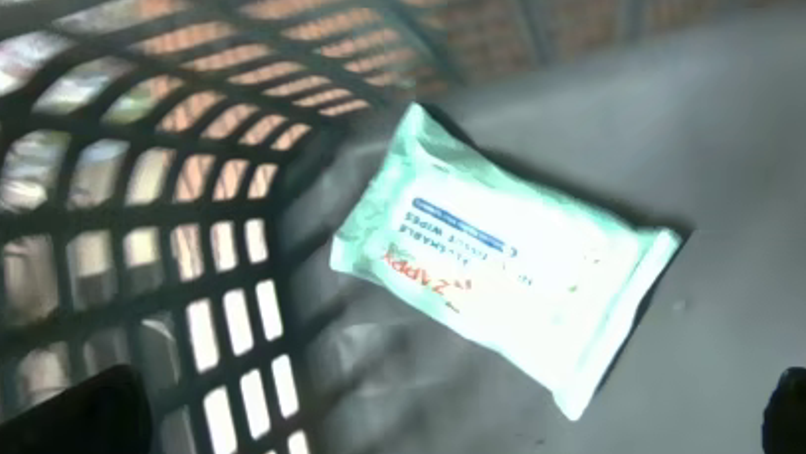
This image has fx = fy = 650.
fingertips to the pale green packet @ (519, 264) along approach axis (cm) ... 15
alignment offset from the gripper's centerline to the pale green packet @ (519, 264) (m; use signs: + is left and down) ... [-0.03, 0.08]
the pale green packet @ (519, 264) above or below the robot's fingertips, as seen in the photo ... above
